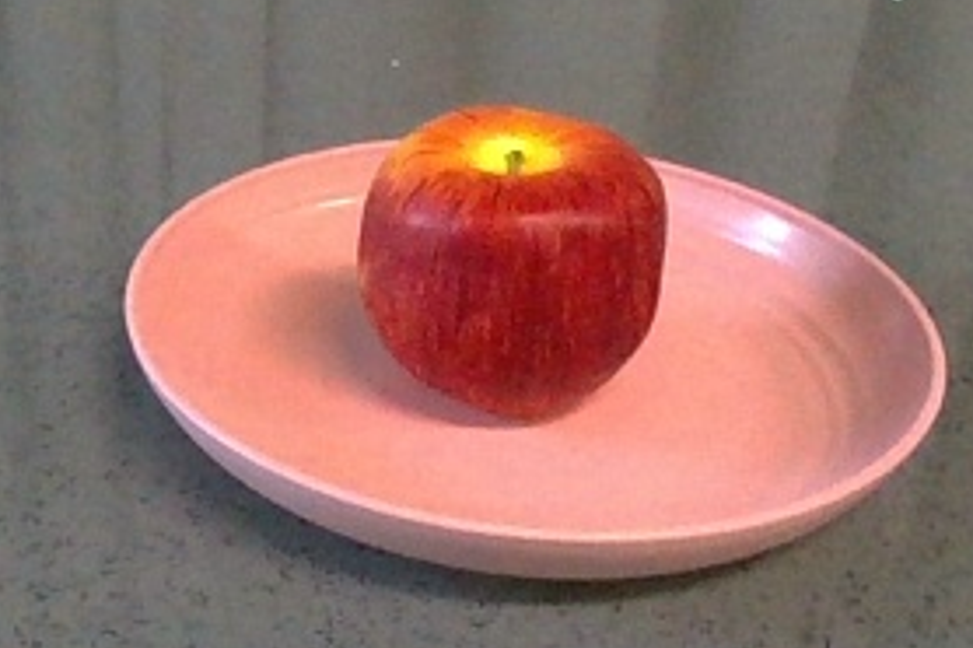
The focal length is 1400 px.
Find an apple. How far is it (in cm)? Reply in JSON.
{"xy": [516, 218], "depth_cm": 29.9}
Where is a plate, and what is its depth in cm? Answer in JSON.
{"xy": [785, 376], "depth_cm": 35.1}
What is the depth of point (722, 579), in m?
0.293
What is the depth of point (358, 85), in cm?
56.5
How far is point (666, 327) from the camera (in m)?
0.374
